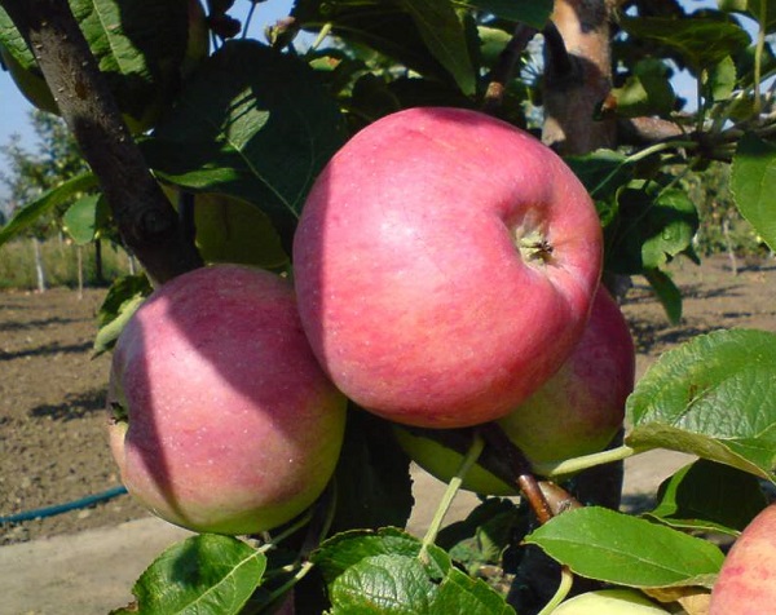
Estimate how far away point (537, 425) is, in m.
0.329
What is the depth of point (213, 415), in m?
0.297
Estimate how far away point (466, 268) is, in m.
0.272
